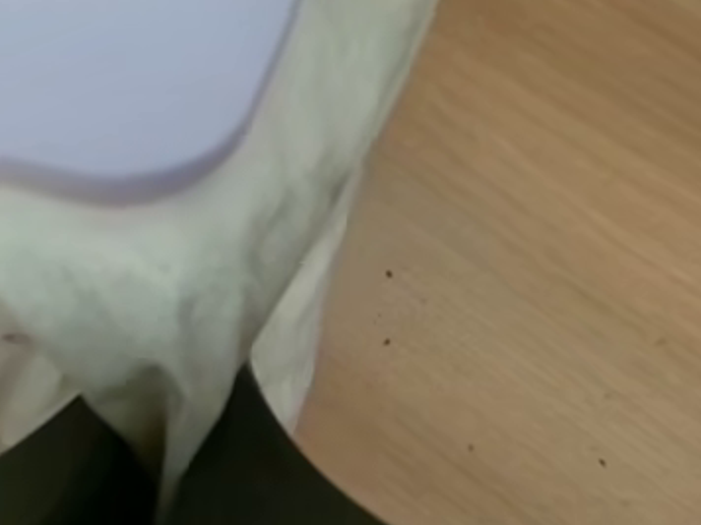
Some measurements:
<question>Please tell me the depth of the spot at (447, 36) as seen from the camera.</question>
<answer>0.21m</answer>
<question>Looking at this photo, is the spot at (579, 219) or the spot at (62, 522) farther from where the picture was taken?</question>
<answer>The spot at (579, 219)</answer>
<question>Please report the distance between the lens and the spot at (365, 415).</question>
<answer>0.16m</answer>
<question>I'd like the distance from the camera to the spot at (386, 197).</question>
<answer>0.18m</answer>
